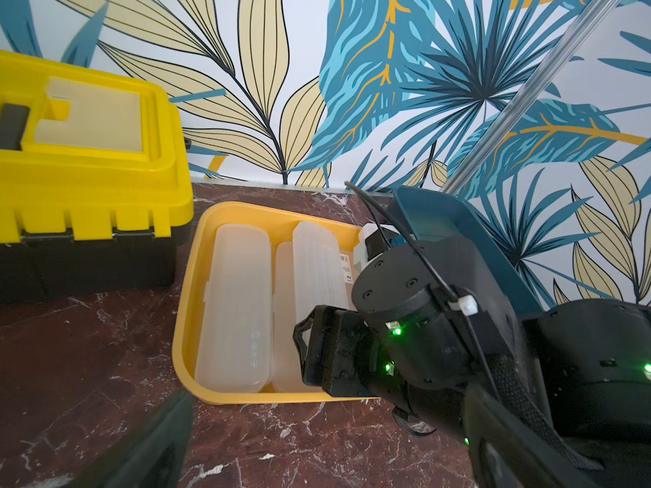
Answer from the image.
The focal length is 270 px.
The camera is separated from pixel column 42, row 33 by 32.0cm.
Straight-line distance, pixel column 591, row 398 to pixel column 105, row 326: 40.8cm.
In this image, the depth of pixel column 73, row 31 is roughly 32.7cm.
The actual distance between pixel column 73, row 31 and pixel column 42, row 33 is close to 3.1cm.
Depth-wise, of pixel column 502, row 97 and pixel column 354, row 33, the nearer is pixel column 354, row 33.
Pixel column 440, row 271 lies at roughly 13.8cm from the camera.
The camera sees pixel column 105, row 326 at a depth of 30.5cm.
